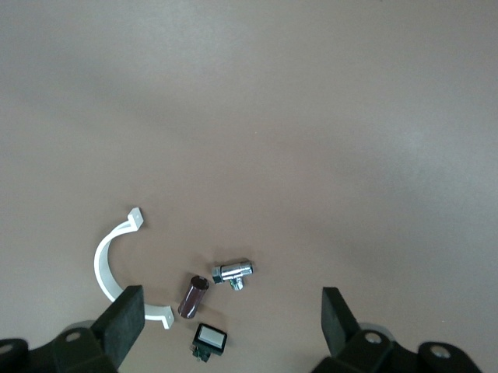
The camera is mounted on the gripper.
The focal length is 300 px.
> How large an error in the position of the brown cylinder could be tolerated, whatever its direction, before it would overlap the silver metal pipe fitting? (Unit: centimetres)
1.6
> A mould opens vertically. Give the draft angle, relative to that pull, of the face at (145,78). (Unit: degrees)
90
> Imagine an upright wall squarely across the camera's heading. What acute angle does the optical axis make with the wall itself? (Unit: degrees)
18
